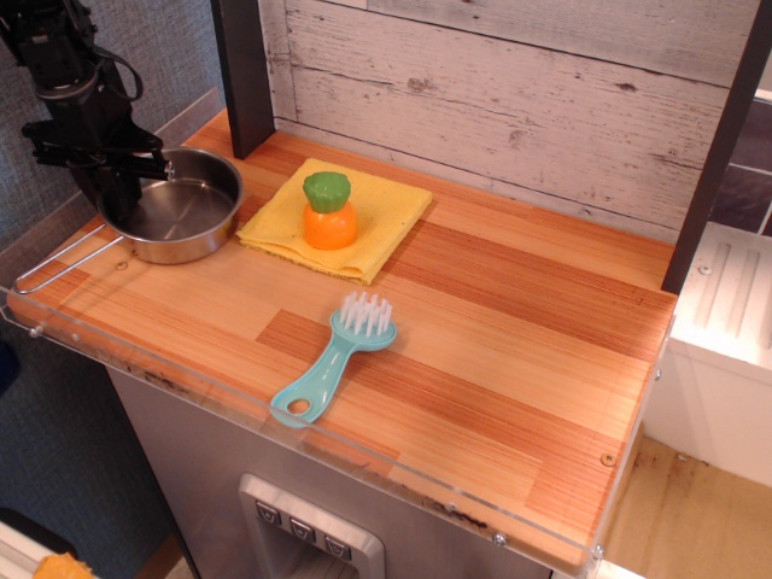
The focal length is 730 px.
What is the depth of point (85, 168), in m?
0.501
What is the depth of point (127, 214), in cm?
52.6
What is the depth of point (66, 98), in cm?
44.5
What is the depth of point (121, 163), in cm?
49.6
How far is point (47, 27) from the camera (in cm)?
43.0
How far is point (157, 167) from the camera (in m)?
0.494
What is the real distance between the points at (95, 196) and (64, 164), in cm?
3.0
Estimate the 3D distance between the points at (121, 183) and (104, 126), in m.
0.041
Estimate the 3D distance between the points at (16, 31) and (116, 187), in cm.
11.2
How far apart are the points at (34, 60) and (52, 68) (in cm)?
1.0
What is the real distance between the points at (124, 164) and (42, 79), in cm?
7.6
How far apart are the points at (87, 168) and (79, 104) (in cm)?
5.8
